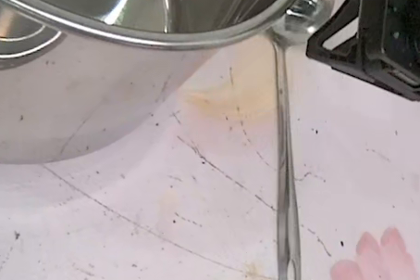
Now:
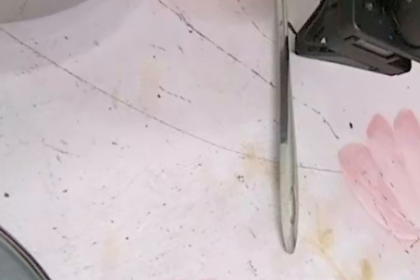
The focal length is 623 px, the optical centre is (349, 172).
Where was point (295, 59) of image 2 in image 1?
[294, 185]
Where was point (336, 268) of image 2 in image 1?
out of view
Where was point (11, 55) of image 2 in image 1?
[51, 189]
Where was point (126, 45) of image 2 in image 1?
[148, 177]
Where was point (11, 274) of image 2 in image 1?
out of view
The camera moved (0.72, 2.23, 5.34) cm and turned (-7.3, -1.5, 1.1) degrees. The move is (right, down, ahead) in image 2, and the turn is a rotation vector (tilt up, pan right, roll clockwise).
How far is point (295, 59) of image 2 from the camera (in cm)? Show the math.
Match in image 1: (294, 185)
Lens distortion: small, but non-square pixels can throw off triangulation
Depth by eye ≈ 45.8 cm
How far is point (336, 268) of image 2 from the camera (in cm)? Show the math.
Match in image 1: out of view, so can't triangulate
Depth by eye ≈ 43.6 cm
